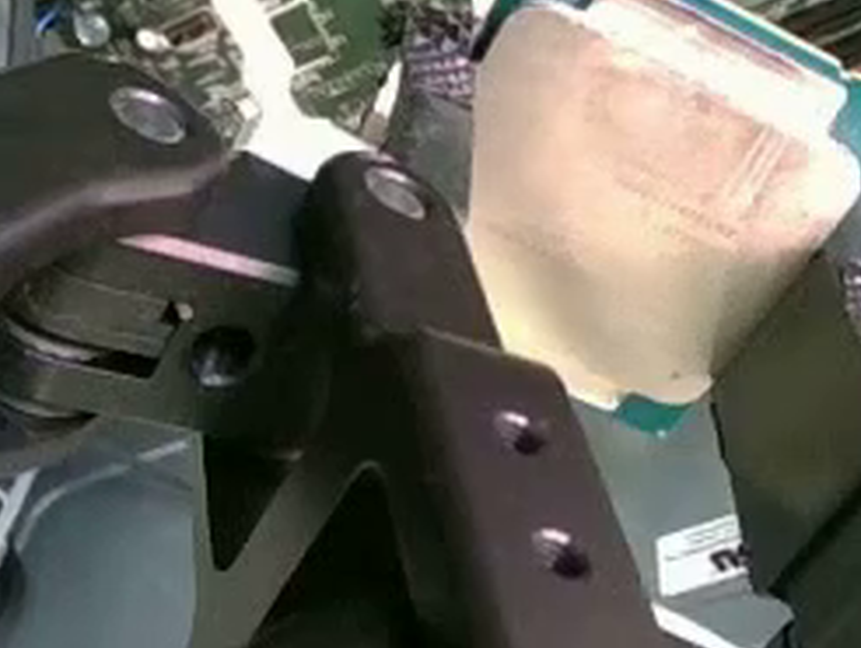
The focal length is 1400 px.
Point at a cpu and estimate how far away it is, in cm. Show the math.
Pixel: (666, 162)
Edges: (475, 100), (788, 271)
Apparent size = √((788 - 475)² + (271 - 100)²) = 357 px
Actual size ≈ 3.9 cm
Distance from the camera = focal length · actual size / apparent size = 1400 · 3.9 / 357 = 15.3 cm
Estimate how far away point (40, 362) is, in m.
0.098
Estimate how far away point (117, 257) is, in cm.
9.8
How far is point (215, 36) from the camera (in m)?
0.330
